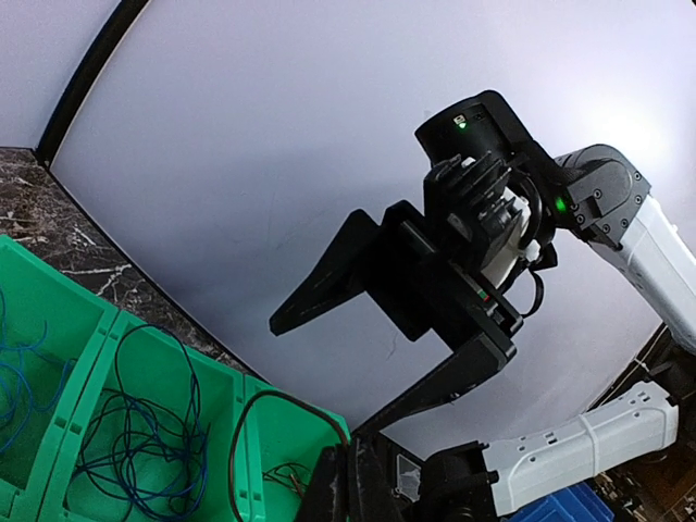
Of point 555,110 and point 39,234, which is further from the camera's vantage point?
point 555,110

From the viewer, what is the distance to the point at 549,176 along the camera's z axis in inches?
8.63

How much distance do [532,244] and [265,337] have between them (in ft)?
1.306

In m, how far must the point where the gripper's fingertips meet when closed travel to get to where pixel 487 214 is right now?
0.097

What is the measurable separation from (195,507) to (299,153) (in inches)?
16.35

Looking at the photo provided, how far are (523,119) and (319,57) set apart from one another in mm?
286

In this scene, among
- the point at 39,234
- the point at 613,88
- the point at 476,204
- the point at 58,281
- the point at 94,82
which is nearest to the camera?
the point at 476,204

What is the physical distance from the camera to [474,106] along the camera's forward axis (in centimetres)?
23.0

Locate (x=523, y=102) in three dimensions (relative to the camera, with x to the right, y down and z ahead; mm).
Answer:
(247, -214, 427)

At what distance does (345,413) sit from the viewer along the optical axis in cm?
53.4

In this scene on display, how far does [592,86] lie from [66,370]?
699 millimetres

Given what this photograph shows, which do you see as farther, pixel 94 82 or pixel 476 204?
pixel 94 82

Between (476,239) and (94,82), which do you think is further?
(94,82)

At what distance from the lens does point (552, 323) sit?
0.476m

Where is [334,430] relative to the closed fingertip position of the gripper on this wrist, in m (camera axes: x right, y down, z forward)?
(-0.007, 0.102, 0.233)

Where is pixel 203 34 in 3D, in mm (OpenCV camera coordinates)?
(-201, -340, 461)

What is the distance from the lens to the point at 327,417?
0.340 meters

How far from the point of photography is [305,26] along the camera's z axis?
17.45 inches

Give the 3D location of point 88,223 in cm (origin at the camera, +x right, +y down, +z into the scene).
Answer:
(-35.2, -5.5, 44.3)

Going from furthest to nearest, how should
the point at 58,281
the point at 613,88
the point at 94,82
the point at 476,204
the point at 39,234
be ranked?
the point at 94,82
the point at 613,88
the point at 39,234
the point at 58,281
the point at 476,204

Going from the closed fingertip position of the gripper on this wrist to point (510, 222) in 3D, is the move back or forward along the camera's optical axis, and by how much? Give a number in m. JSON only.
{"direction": "forward", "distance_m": 0.036}

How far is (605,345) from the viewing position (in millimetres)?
472

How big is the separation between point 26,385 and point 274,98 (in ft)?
1.435

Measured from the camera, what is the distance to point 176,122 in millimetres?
487

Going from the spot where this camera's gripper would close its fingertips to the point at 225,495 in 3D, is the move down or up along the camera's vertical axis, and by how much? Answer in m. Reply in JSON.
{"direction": "down", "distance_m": 0.100}

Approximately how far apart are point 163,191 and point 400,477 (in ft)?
1.755

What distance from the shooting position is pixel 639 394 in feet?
0.872
